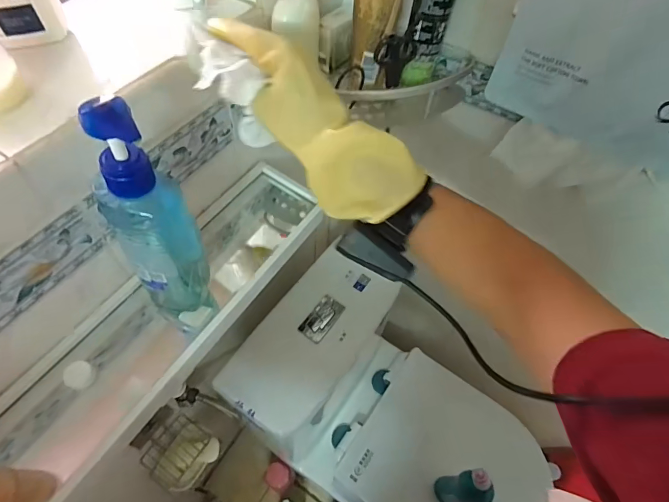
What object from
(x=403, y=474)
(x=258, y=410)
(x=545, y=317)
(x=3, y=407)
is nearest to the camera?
(x=545, y=317)

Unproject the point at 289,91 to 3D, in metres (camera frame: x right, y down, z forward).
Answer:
(-0.039, -0.139, 0.347)

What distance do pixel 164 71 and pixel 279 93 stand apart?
119 millimetres

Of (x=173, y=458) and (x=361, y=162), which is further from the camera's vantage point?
(x=173, y=458)

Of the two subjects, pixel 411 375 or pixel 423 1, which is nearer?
pixel 423 1

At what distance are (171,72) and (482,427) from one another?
0.87 meters

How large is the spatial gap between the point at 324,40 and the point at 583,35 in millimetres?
309

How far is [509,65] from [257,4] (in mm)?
288

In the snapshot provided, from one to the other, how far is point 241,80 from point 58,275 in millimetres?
257

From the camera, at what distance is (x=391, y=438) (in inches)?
36.36

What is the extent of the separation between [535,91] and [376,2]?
202 millimetres

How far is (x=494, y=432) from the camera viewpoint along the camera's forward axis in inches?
33.29

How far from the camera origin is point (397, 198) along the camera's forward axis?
33.6 cm

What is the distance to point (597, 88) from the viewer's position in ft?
1.28

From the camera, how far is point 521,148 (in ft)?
1.62

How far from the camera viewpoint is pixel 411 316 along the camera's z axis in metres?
0.99

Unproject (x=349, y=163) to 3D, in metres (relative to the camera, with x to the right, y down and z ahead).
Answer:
(0.013, -0.074, 0.339)

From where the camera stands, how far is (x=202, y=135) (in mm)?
468

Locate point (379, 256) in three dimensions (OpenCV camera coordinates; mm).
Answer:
(40, 5, 359)

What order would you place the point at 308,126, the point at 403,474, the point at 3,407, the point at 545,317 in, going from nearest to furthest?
the point at 545,317 < the point at 308,126 < the point at 3,407 < the point at 403,474

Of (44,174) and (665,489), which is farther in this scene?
(44,174)

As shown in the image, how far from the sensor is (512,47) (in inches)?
16.35

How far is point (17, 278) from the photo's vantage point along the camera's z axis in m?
0.35
